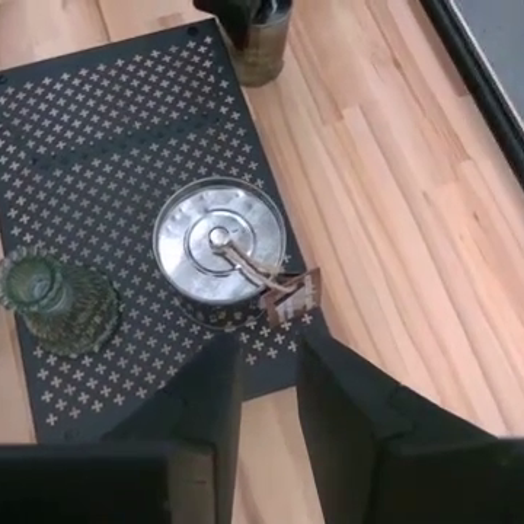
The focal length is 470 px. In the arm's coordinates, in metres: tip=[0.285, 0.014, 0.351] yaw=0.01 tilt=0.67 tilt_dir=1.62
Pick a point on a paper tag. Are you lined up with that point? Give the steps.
Paper tag: pixel (286, 306)
Going straight down, the gripper lands at: (250, 391)
Offset right in the picture: about 0.018 m
Offset up in the picture: about 0.044 m
Picture right, in the arm's axes = (cos(yaw), sin(yaw)) = (cos(0.01), sin(0.01)) = (1.000, 0.010)
Picture up, in the arm's axes = (-sin(yaw), cos(yaw)) = (-0.010, 1.000)
Move = offset right * picture right + offset up * picture up = 0.018 * (1.000, 0.010) + 0.044 * (-0.010, 1.000) = (0.018, 0.044) m
Goal = tip + move = (0.285, 0.014) + (0.018, 0.044) = (0.303, 0.058) m
Distance to move = sqrt(0.018^2 + 0.044^2) = 0.048 m
Lined up (within 0.02 m)? 0.048 >= 0.02, so no
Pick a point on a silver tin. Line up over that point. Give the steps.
Silver tin: pixel (219, 208)
Going straight down, the gripper lands at: (250, 391)
Offset right in the picture: about -0.020 m
Offset up in the picture: about 0.098 m
Picture right, in the arm's axes = (cos(yaw), sin(yaw)) = (cos(0.01), sin(0.01)) = (1.000, 0.010)
Picture up, in the arm's axes = (-sin(yaw), cos(yaw)) = (-0.010, 1.000)
Move = offset right * picture right + offset up * picture up = -0.020 * (1.000, 0.010) + 0.098 * (-0.010, 1.000) = (-0.021, 0.098) m
Goal = tip + move = (0.285, 0.014) + (-0.021, 0.098) = (0.264, 0.112) m
Distance to move = sqrt((-0.021)^2 + 0.098^2) = 0.100 m
Already lined up (within 0.02 m)? 0.100 >= 0.02, so no
